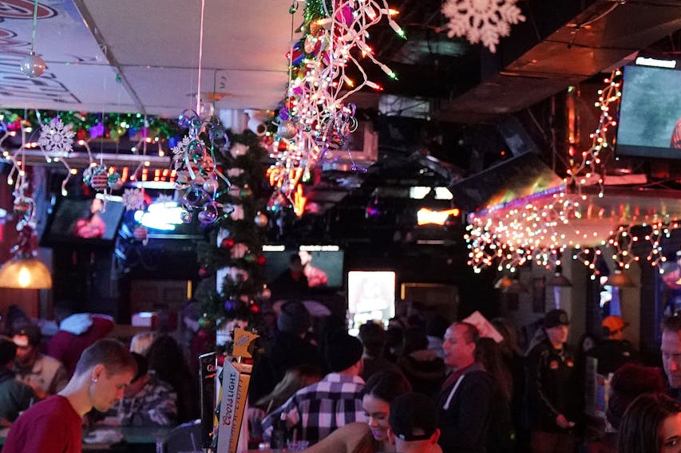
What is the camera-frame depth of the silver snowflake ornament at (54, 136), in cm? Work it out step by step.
Opposite edges: (57, 117), (57, 160)
Real span across the line of sight ≈ 23.8 cm
Span in pixels = 160 - 117 = 43 px
Focal length ≈ 1040 px
Distance = focal length × real span / span in pixels = 1040 × 23.8 / 43 = 575.6 cm
